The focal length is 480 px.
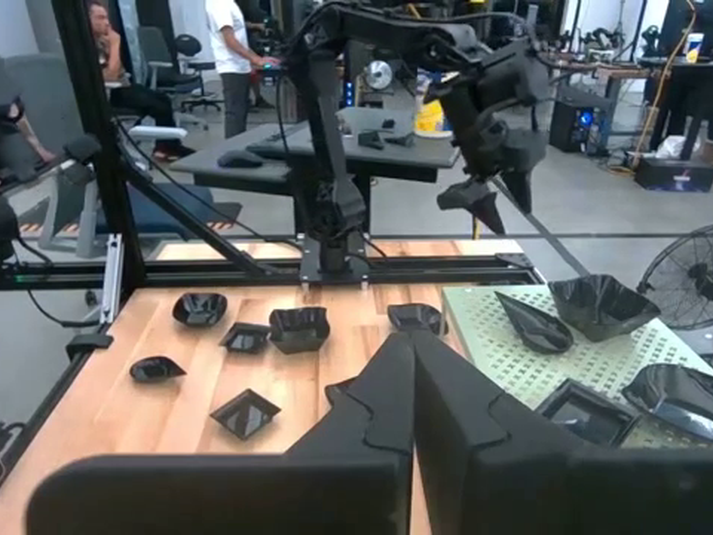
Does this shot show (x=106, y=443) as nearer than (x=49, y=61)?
Yes

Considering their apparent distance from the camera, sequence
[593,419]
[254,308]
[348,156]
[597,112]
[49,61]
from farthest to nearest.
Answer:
[597,112] → [49,61] → [348,156] → [254,308] → [593,419]

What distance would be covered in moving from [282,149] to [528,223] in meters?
2.386

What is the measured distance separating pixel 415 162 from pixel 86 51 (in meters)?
0.673

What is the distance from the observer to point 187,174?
128.9 centimetres

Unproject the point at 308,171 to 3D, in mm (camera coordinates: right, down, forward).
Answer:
(-113, -225, 1144)

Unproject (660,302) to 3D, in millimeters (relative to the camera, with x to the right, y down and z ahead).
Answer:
(1270, 146, 1983)

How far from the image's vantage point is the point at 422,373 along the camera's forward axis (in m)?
0.084

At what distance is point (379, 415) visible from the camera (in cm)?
6.7

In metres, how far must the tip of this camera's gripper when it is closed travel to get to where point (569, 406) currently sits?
0.341

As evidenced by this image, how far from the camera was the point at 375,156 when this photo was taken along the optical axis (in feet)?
3.734

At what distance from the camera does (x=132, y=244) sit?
2.726 ft

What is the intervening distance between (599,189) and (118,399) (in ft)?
13.212

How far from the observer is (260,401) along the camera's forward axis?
599 millimetres

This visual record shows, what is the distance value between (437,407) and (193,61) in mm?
5820

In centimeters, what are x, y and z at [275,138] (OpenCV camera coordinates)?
(-23.0, -36.5, 138.3)

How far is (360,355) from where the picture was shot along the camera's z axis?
0.699 m

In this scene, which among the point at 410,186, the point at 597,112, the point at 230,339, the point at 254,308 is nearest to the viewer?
the point at 230,339

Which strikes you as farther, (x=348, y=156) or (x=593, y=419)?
(x=348, y=156)

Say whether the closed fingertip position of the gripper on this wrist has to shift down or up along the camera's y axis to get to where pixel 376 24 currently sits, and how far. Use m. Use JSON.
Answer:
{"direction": "up", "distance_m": 0.344}

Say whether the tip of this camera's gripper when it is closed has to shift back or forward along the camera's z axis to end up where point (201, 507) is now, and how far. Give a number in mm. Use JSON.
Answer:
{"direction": "back", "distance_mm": 73}

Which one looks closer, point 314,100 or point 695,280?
point 314,100

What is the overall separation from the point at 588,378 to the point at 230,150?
1146 millimetres

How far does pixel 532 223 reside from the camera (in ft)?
10.644

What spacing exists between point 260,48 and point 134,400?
3404 mm

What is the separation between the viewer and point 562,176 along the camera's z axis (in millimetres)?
4163

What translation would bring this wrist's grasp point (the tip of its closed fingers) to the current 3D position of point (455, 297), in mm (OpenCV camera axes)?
(102, 16, 452)
